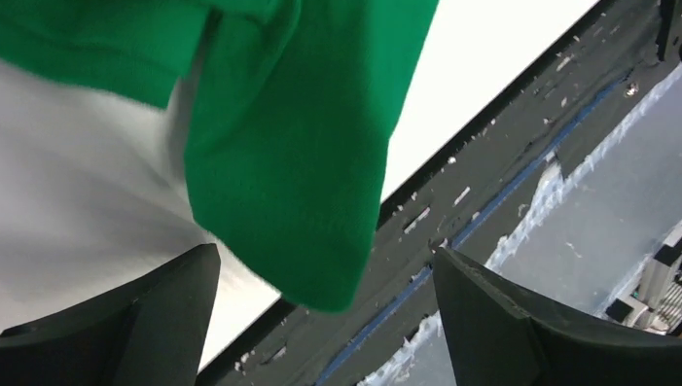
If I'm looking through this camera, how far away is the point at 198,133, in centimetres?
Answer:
About 11.8 cm.
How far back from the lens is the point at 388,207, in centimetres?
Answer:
About 20.2 cm.
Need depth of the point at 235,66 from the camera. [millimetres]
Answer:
About 111 mm.
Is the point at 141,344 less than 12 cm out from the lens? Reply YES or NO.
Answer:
YES.
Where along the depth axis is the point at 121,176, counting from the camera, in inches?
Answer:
About 4.7 in.
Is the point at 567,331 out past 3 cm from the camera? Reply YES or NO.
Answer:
YES.
